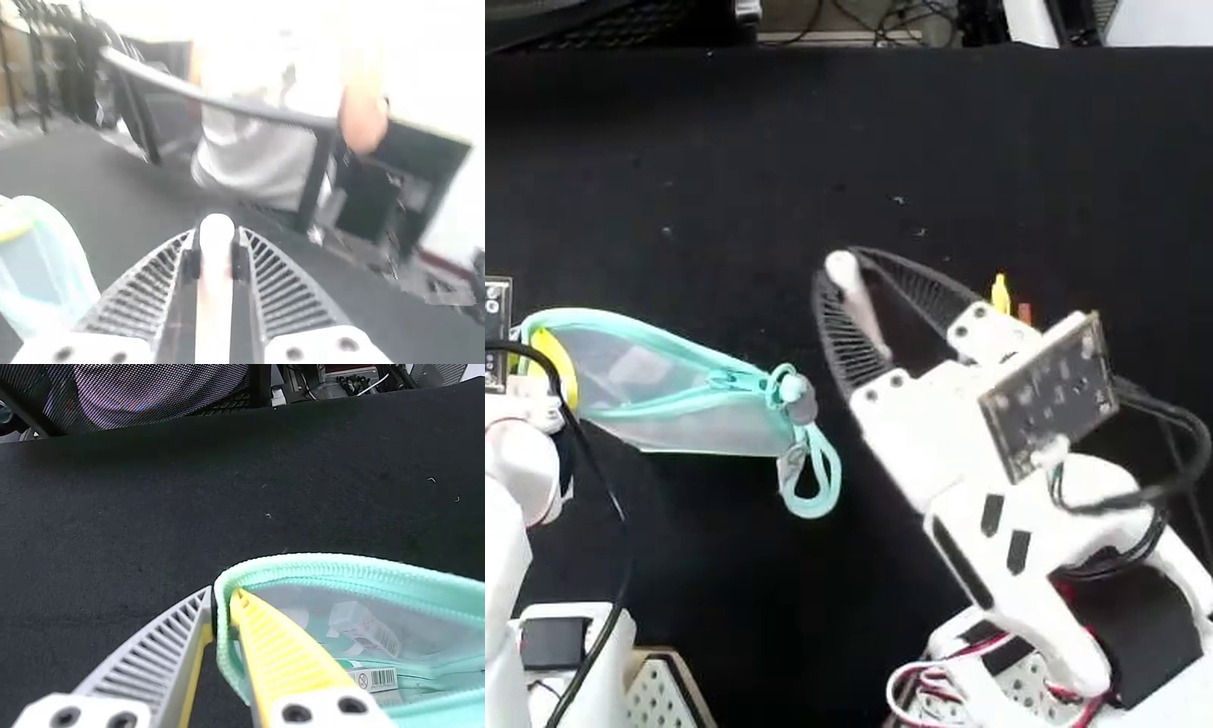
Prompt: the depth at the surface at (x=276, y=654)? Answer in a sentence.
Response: The surface at (x=276, y=654) appears at a camera distance of 9.6 cm.

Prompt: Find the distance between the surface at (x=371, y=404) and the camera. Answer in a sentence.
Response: The estimated depth of the surface at (x=371, y=404) from the camera is 35.0 cm.

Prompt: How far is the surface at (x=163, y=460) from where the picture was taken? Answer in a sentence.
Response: The depth of the surface at (x=163, y=460) is 35.2 cm.

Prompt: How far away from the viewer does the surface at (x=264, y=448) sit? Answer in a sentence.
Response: The z-distance from the camera to the surface at (x=264, y=448) is 34.4 cm.

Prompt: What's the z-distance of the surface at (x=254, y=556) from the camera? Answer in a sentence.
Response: The surface at (x=254, y=556) sits 30.2 cm from the camera.

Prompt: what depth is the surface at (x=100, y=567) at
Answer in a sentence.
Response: The z-distance from the camera to the surface at (x=100, y=567) is 31.5 cm.

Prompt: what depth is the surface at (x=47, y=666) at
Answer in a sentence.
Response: The depth at the surface at (x=47, y=666) is 28.6 cm.

